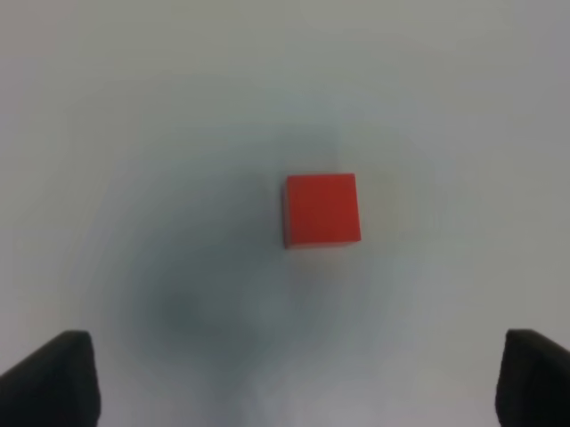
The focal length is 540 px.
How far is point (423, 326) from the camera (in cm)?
33.5
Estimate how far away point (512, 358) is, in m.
0.12
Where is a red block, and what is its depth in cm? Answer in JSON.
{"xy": [321, 204], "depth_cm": 30.3}
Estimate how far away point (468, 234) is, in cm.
35.0
